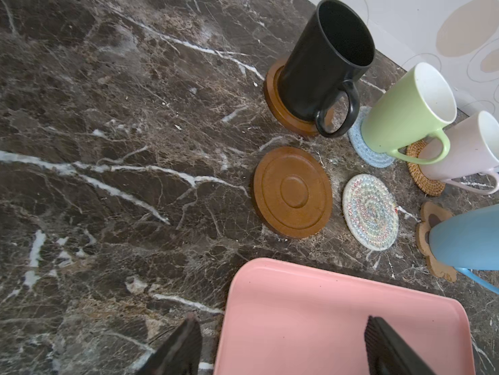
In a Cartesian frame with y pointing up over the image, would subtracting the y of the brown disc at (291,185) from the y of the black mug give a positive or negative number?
positive
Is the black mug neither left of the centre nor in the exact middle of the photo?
yes
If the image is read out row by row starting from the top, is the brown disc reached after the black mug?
yes
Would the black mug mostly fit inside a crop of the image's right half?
yes
